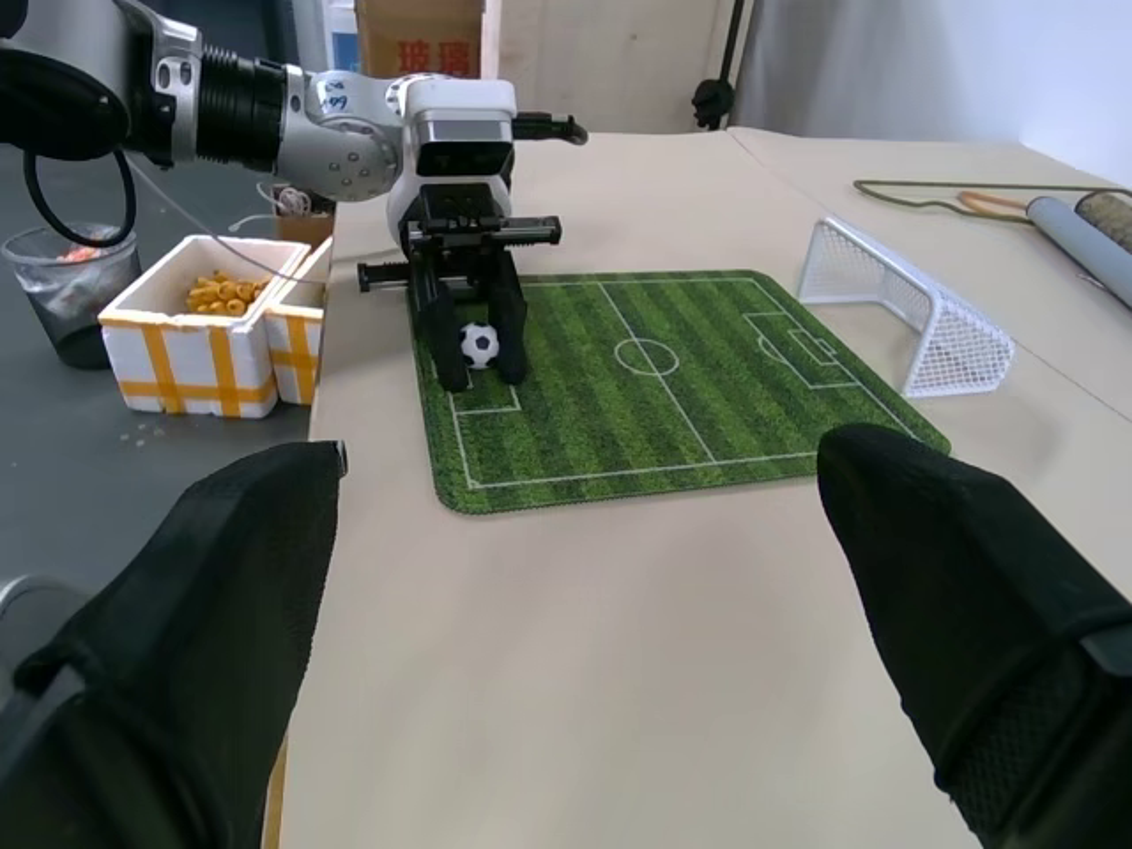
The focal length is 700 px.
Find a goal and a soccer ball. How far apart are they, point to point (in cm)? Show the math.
Goal: at (964, 354), depth ≈ 34.0 cm
Soccer ball: at (478, 336), depth ≈ 32.9 cm
Gap across the image ≈ 23.9 cm
Depth gap = 34.0 − 32.9 = 1.1 cm
Distance = √(gap across the image² + depth gap²) = √(23.9² + 1.1²) = 23.9 cm
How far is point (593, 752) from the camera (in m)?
0.188
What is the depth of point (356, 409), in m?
0.308
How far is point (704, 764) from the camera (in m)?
0.187
